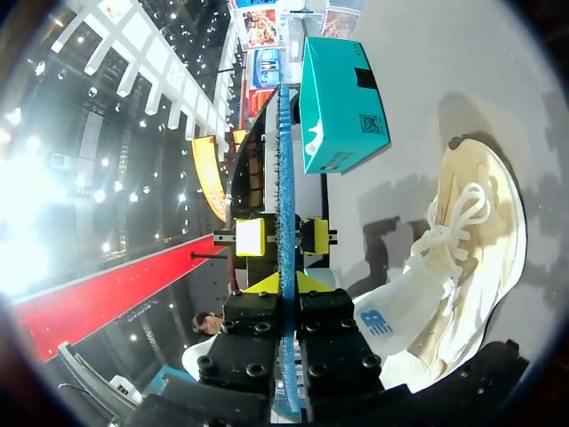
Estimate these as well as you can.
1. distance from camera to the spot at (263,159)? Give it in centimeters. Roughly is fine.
Approximately 273 cm.
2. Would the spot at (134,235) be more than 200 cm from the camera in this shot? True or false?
true
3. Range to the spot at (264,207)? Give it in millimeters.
Close to 2733 mm.
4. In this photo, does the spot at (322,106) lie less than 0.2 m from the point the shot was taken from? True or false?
false
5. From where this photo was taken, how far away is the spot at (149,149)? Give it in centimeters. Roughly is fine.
About 460 cm from the camera.
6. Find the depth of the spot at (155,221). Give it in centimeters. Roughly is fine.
It's roughly 487 cm from the lens.
